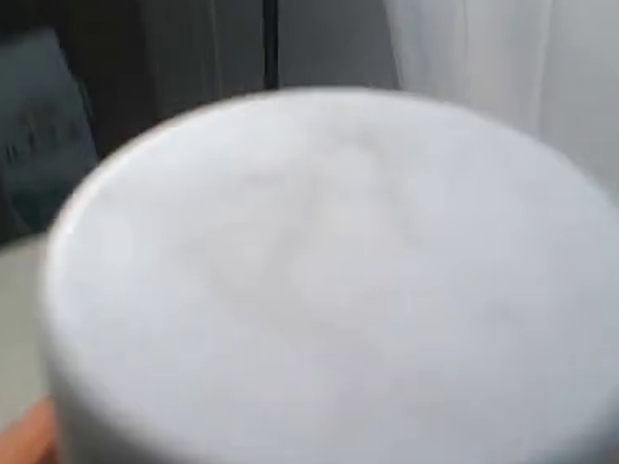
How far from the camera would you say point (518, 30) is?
Close to 0.750m.
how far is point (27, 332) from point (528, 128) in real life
Somewhere around 0.506m.
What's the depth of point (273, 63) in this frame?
About 1.067m from the camera.
